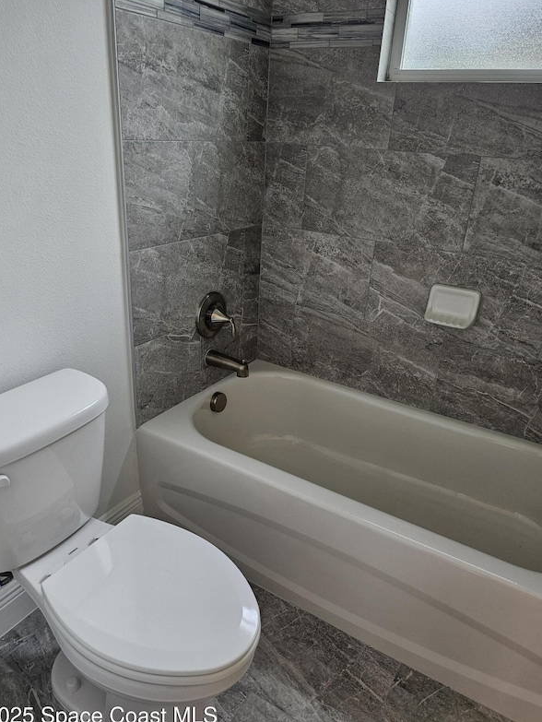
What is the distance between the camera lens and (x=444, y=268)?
6.11 ft

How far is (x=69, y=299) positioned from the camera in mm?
1484

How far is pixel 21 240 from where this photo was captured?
131cm

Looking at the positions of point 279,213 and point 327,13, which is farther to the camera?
point 279,213

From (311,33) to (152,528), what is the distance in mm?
1720

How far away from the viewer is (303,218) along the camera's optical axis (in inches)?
81.8

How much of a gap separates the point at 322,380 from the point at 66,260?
3.91ft

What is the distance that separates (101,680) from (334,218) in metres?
1.63

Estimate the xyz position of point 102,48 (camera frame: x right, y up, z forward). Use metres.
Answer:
(-0.44, 0.82, 1.37)

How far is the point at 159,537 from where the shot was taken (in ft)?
4.48

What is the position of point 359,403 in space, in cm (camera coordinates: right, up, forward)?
(36, -17, 215)

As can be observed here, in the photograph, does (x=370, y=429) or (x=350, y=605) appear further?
(x=370, y=429)

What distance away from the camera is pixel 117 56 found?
1395 mm

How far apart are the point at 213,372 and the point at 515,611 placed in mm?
1294

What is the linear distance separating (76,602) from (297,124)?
1724 mm

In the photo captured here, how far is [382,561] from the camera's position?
4.84 feet

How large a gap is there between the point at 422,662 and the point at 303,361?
3.91 feet

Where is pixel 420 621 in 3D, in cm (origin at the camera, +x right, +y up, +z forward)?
(42, -73, 149)

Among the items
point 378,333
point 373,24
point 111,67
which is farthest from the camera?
point 378,333

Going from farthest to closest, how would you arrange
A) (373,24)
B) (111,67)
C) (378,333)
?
(378,333) > (373,24) > (111,67)

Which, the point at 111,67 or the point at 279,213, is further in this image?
the point at 279,213

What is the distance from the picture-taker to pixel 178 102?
160cm

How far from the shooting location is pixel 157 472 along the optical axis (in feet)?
6.13
